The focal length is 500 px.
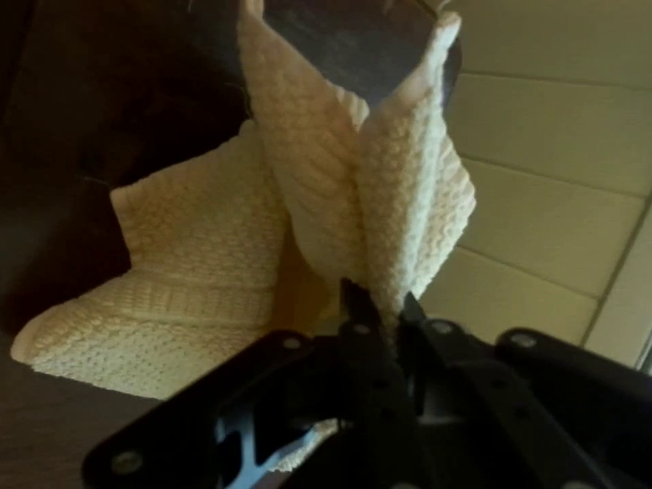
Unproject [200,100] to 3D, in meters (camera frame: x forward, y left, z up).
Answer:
(0.203, 0.052, 0.060)

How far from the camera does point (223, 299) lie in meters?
0.187

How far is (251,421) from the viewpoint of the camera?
0.102m

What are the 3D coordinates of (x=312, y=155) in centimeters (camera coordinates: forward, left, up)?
(14.4, 0.4, 2.6)

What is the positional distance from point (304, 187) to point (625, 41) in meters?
0.389

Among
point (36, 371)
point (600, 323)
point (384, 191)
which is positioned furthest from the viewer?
point (600, 323)

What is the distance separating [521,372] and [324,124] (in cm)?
8.2

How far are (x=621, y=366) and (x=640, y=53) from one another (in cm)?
38.1

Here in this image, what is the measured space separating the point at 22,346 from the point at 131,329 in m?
0.042

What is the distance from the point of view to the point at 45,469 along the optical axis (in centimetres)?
20.9

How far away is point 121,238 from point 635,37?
0.420 m

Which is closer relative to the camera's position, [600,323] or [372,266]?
[372,266]

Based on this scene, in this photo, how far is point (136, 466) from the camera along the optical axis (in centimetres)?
8.0

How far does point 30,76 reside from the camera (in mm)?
159

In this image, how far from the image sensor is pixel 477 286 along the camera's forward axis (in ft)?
1.458

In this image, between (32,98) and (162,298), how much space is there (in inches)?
3.25

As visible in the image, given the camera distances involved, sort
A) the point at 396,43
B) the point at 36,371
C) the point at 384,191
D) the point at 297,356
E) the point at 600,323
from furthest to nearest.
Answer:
the point at 600,323 → the point at 396,43 → the point at 36,371 → the point at 384,191 → the point at 297,356

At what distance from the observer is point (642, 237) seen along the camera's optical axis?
0.379m

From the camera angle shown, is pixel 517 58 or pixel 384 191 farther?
pixel 517 58

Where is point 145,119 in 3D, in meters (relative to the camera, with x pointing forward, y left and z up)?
(0.190, 0.070, 0.049)

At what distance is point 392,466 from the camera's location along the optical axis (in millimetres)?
75

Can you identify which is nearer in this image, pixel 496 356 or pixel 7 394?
pixel 496 356

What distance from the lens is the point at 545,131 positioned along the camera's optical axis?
1.435 feet
